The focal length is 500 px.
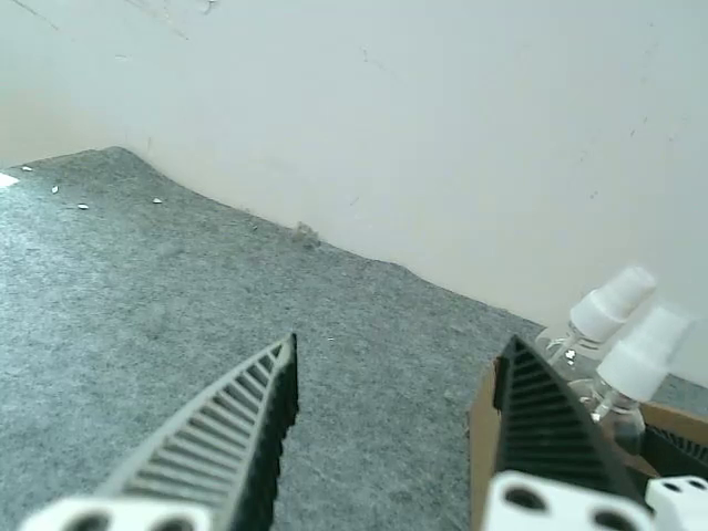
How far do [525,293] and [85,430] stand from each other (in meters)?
0.374

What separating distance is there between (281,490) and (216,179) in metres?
0.367

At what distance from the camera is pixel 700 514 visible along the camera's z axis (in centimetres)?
15.4

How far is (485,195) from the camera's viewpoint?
17.76 inches

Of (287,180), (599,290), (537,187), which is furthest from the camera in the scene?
(287,180)

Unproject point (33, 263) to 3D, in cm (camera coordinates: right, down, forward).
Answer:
(-24.2, -0.1, 37.9)

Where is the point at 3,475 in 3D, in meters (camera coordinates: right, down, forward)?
(-0.165, 0.099, 0.233)

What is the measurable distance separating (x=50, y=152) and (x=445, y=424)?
55.8 cm

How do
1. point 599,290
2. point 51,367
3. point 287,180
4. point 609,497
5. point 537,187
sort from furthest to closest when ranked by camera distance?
point 287,180
point 537,187
point 51,367
point 599,290
point 609,497

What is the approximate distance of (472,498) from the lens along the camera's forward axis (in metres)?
0.281

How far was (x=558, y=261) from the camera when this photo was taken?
452 millimetres

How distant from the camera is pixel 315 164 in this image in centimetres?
49.5

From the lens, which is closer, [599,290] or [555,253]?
[599,290]

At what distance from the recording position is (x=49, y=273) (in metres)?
0.373

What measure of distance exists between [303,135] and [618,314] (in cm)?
33.6

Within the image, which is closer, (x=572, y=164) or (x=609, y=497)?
(x=609, y=497)

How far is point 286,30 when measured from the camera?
454 millimetres

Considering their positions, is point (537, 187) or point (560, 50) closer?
point (560, 50)

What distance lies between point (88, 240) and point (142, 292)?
88 mm

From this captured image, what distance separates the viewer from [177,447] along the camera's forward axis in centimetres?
8.6

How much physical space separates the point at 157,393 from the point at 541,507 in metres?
0.271

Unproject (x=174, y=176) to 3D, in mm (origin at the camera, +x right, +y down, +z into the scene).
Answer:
(-200, -99, 558)

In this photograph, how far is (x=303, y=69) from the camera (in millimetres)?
463
